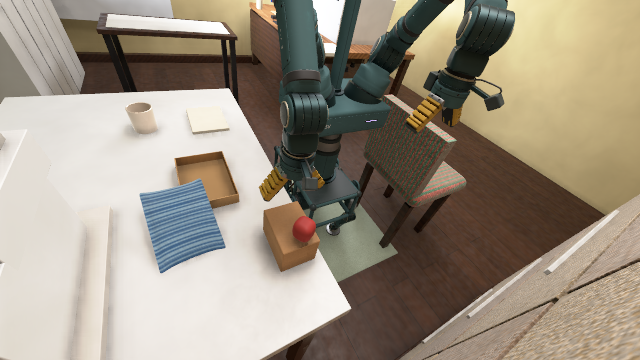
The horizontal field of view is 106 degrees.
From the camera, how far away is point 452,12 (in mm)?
3140

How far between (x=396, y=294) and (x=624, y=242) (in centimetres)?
115.9

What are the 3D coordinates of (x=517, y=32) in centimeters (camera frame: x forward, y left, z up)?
(261.4, -214.7, 160.4)

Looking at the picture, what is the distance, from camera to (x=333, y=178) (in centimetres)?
125.7

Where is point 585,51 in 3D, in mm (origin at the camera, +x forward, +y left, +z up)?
(2221, -2453, 1187)

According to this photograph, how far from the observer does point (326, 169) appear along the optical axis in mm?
1178

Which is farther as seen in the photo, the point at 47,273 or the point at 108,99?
the point at 108,99

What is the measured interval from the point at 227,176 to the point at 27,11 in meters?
2.275

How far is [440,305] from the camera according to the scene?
139.0cm

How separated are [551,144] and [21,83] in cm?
449.2

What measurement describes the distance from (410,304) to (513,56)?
2972 millimetres

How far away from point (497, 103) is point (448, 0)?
16.62 inches

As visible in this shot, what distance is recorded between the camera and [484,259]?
1686 mm

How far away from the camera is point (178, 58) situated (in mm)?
3094

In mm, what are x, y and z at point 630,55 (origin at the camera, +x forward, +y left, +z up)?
(2011, -2598, 1042)

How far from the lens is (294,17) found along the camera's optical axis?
0.373 metres

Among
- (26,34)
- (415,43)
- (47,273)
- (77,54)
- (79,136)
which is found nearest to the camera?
(47,273)

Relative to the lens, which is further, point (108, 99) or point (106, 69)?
point (106, 69)

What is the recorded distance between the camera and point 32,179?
42.6cm

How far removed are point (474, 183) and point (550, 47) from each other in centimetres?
159.4

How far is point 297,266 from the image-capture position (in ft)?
2.064

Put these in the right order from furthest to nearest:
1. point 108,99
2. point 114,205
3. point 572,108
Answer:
point 572,108 > point 108,99 > point 114,205

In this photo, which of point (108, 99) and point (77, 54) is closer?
point (108, 99)
